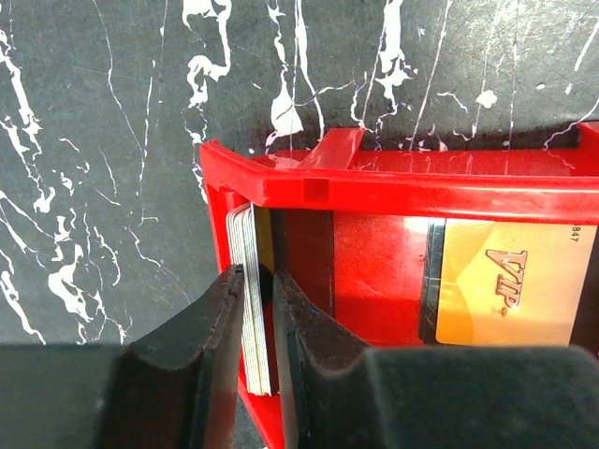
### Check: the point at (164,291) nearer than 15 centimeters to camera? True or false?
False

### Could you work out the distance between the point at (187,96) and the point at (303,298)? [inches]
4.8 inches

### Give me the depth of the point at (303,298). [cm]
11.0 centimeters

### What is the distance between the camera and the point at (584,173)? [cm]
13.2 centimeters

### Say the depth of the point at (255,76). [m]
0.175 meters

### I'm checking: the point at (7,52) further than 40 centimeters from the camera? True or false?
False

